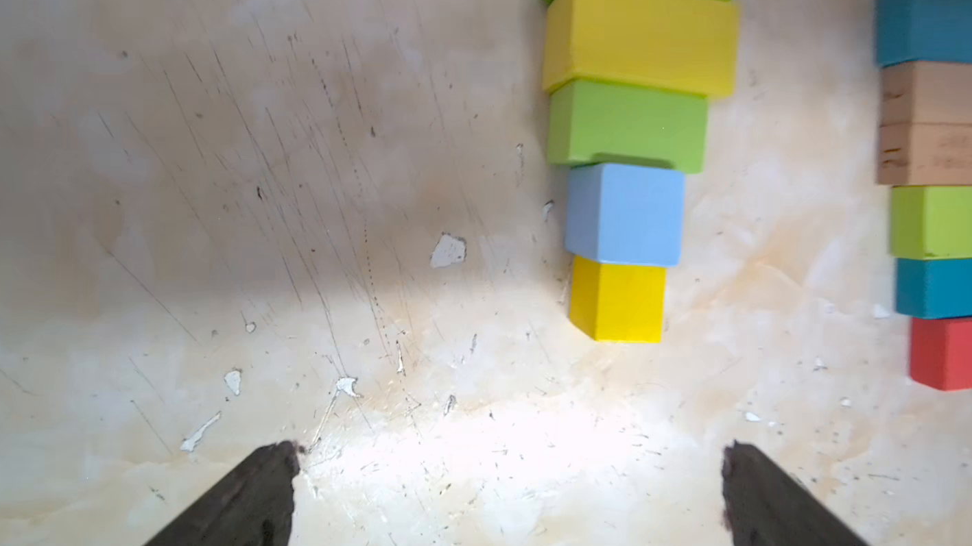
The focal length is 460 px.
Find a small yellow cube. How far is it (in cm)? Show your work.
Position in the image: (620, 300)
Endpoints: (571, 297), (664, 304)
Apparent size = √((664 − 571)² + (304 − 297)²) = 93 px
Real size ≈ 3.1 cm
Depth = focal length × real size / apparent size = 460 × 3.1 / 93 = 15.3 cm
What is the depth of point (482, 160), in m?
0.165
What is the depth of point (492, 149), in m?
0.166
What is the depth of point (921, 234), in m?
0.197
